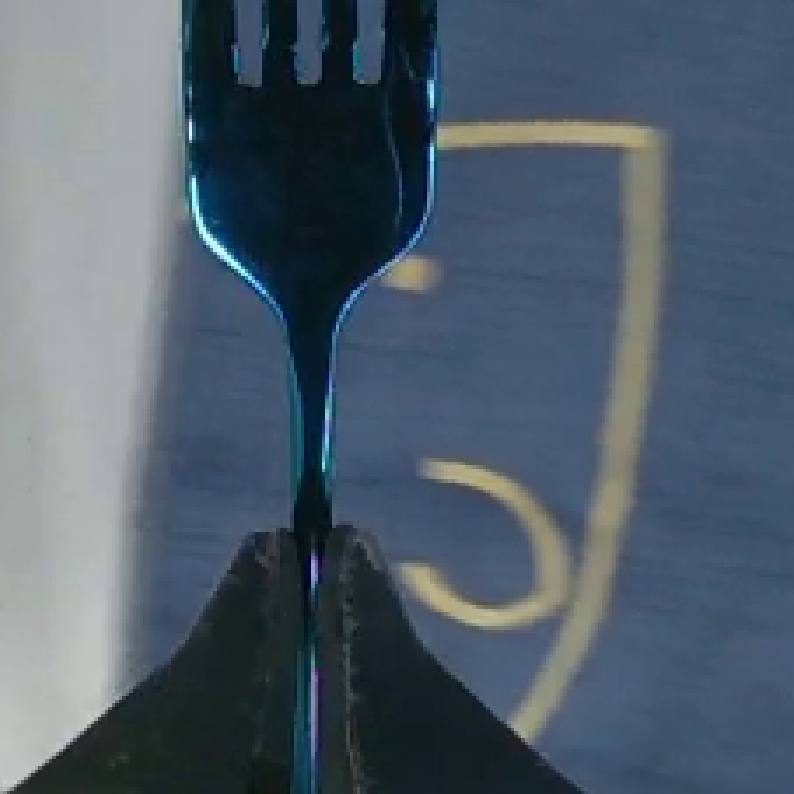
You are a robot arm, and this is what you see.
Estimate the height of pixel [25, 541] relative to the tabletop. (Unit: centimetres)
0.0 cm
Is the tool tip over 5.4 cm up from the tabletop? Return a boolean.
true
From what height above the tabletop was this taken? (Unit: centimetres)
24.1 cm
